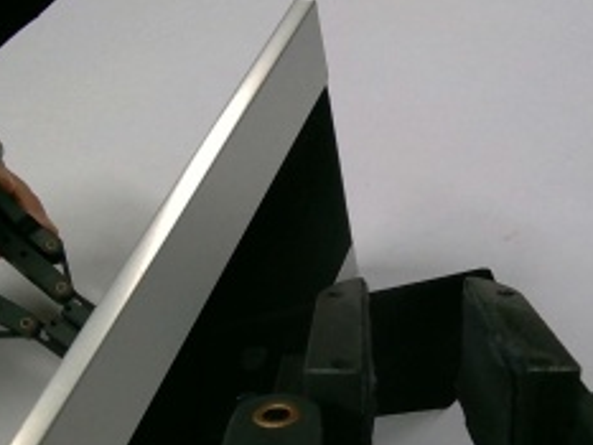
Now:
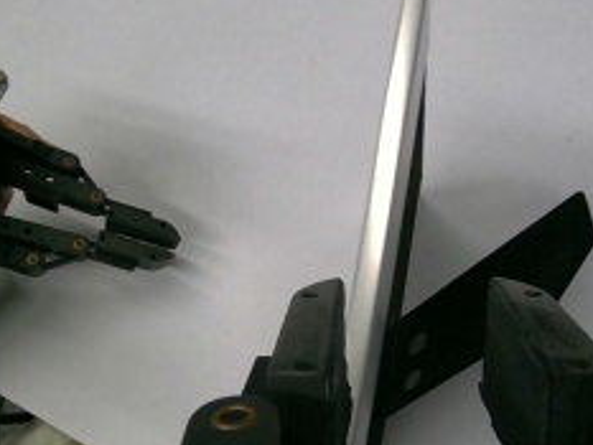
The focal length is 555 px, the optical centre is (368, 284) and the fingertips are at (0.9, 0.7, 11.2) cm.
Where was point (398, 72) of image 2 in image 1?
[255, 75]
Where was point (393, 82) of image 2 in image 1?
[247, 82]
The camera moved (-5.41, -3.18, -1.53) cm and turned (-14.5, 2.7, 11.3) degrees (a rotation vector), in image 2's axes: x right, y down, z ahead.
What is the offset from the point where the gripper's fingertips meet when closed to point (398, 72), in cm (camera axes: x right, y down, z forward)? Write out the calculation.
In image 1: (255, 75)
Lens distortion: small
Corrected for the turn = (255, 75) rotated by (14.5, -2.7, -11.3) degrees = (150, -75)
Shift in x = 150 - 398 = -248 px
Pixels from centre = 150 - 368 = -218 px
Depth = (focal length * move right - pixels from centre * move ahead) / shift = (555 * (-5.41) - (-218) * (-1.53)) / (-248) = (-3002.55 - 333.54) / (-248) = -3336.09 / (-248) = 13.5 cm
Right of the camera = (x - centre x) * depth / focal length = (398 - 368) * 13.5 / 555 = 0.7 cm
Down from the camera = (y - centre y) * depth / focal length = (72 - 284) * 13.5 / 555 = -5.2 cm
Offset = (right, down, depth) - fingertips = (0.7, -5.2, 13.5) - (0.9, 0.7, 11.2) = (-0.2, -5.9, 2.3) cm
Is that point where the fingertips would close? no
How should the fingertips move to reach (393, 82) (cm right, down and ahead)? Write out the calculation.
In image 1: (247, 82)
Lens distortion: small
Corrected for the turn = (247, 82) rotated by (14.5, -2.7, -11.3) degrees = (143, -64)
Shift in x = 143 - 393 = -250 px
Pixels from centre = 143 - 368 = -225 px
Depth = (focal length * move right - pixels from centre * move ahead) / shift = (555 * (-5.41) - (-225) * (-1.53)) / (-250) = (-3002.55 - 344.25) / (-250) = -3346.8 / (-250) = 13.4 cm
Right of the camera = (x - centre x) * depth / focal length = (393 - 368) * 13.4 / 555 = 0.6 cm
Down from the camera = (y - centre y) * depth / focal length = (82 - 284) * 13.4 / 555 = -4.9 cm
Offset = (right, down, depth) - fingertips = (0.6, -4.9, 13.4) - (0.9, 0.7, 11.2) = (-0.3, -5.6, 2.2) cm
Is that point where the fingertips would close? no
